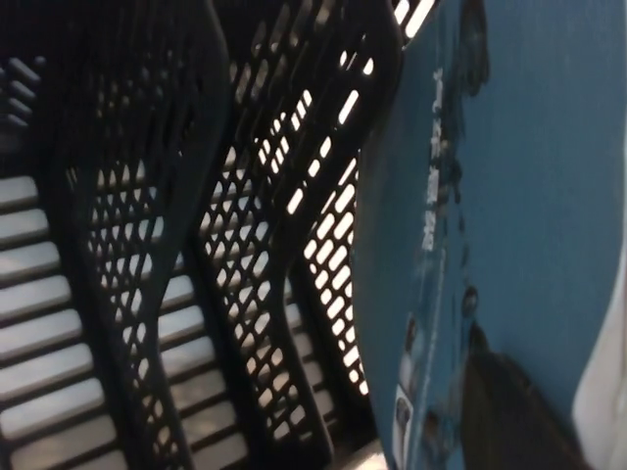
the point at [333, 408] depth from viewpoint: 47.0cm
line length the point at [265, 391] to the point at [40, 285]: 17.4cm
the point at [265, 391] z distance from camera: 43.8cm
